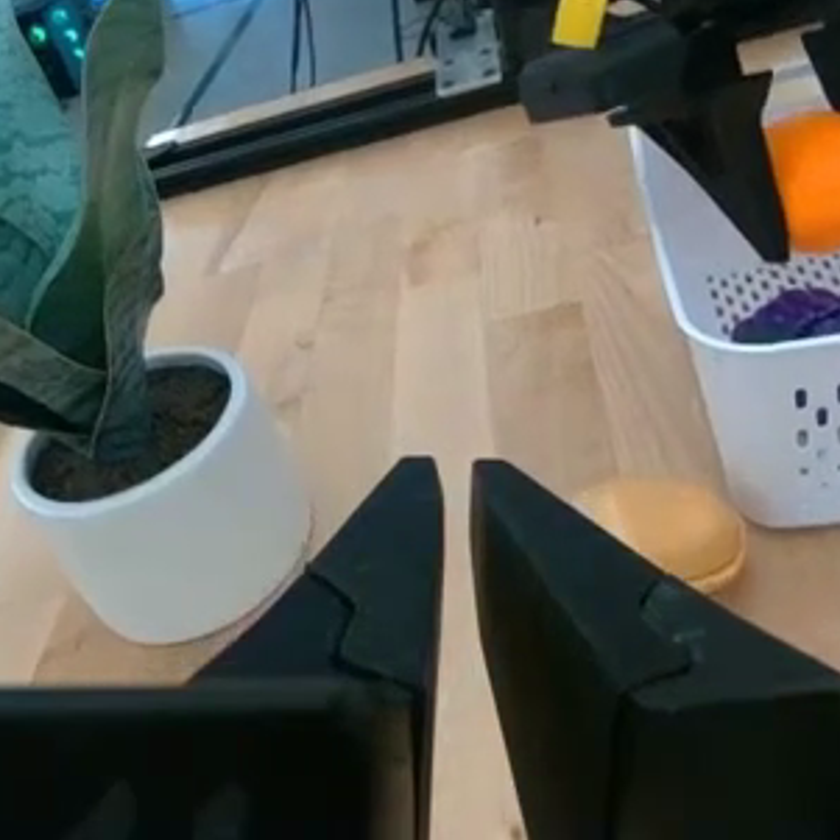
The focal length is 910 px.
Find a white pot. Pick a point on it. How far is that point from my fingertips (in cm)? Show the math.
Where the fingertips would meet: pixel (461, 507), depth ≈ 11.0 cm
White pot: pixel (182, 548), depth ≈ 32.3 cm
Ahead = object depth − fingertip depth = 32.3 − 11.0 = 21.3 cm
Right of the fingertips ≈ -8.0 cm
Down from the fingertips ≈ 5.2 cm
Distance = √(ahead² + right² + down²) = √(21.3² + (-8.0)² + 5.2²) = 23.3 cm
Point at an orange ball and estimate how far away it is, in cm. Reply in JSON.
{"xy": [838, 171], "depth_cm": 31.0}
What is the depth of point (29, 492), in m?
0.324
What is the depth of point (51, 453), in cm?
34.2
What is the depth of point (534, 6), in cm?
65.5
